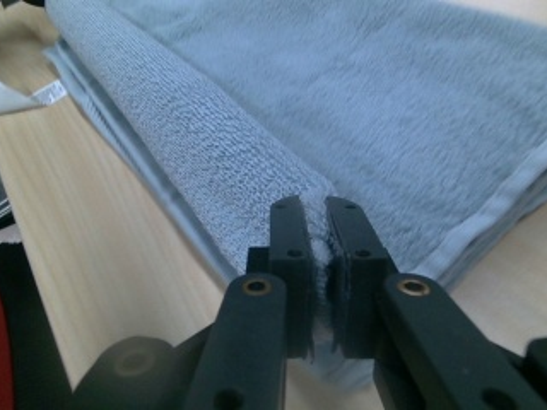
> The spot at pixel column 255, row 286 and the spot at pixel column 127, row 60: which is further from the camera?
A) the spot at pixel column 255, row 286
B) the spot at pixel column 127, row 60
B
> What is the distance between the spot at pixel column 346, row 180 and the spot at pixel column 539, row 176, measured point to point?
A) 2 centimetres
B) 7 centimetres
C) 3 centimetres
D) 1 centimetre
B
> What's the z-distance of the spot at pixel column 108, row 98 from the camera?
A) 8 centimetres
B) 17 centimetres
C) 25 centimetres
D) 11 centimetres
C
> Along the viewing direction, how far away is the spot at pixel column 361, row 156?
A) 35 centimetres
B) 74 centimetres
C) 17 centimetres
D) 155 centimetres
C
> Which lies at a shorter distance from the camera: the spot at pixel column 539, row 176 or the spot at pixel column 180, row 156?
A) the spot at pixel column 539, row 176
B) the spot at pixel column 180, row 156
A
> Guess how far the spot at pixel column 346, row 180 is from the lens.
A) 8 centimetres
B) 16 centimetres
B
